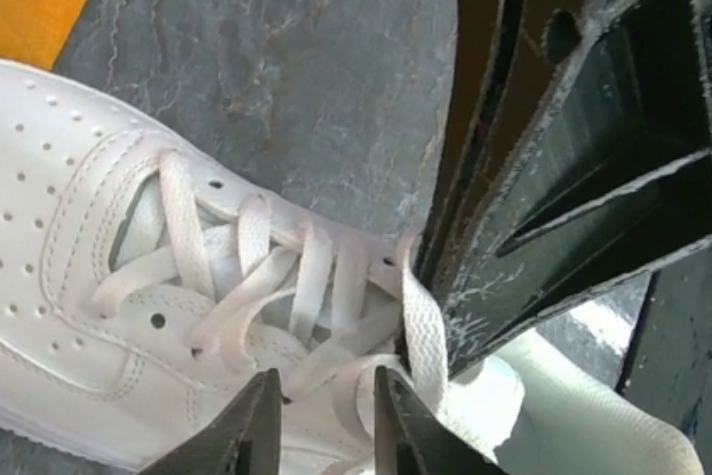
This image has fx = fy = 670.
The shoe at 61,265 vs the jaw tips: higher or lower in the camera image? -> higher
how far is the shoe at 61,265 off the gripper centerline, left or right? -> 6.6 centimetres left
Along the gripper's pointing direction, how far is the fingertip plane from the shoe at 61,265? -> around 3.2 centimetres
